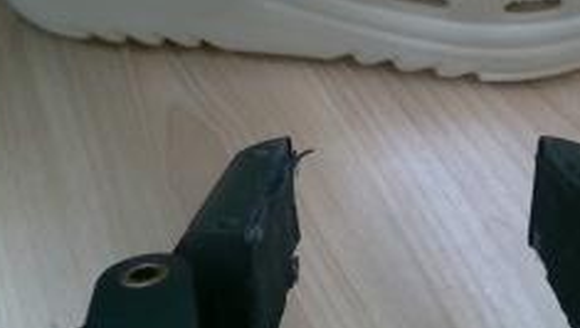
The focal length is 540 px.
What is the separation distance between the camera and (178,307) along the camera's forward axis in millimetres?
66

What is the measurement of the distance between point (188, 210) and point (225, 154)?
0.080 ft

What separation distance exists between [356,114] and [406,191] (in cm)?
3.6

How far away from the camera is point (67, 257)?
199mm

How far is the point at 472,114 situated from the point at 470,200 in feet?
0.112

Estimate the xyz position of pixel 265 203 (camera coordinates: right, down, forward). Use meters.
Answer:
(-0.003, 0.006, 0.081)

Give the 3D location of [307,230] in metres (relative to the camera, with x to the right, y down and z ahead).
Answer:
(0.006, 0.022, 0.183)

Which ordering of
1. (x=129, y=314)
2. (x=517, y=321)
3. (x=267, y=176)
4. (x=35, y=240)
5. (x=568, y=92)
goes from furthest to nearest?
(x=35, y=240)
(x=568, y=92)
(x=517, y=321)
(x=267, y=176)
(x=129, y=314)

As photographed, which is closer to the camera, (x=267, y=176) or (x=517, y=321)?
(x=267, y=176)

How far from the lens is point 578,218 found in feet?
0.254

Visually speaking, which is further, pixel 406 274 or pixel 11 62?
pixel 11 62

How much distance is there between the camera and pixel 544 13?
16.8cm

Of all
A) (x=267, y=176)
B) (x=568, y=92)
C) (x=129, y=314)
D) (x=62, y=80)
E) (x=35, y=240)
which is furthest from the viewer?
(x=62, y=80)

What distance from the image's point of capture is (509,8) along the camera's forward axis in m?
0.169

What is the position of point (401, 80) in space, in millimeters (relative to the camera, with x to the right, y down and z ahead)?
(43, -32, 201)

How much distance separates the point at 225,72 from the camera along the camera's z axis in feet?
0.724

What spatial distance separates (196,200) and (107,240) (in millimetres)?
33

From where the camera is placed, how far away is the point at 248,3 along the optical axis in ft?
0.647

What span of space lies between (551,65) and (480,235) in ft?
0.222

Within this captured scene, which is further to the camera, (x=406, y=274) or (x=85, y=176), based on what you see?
(x=85, y=176)

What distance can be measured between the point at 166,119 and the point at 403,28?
3.84 inches

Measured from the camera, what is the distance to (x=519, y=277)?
160 millimetres

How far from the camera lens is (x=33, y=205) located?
21.1 cm
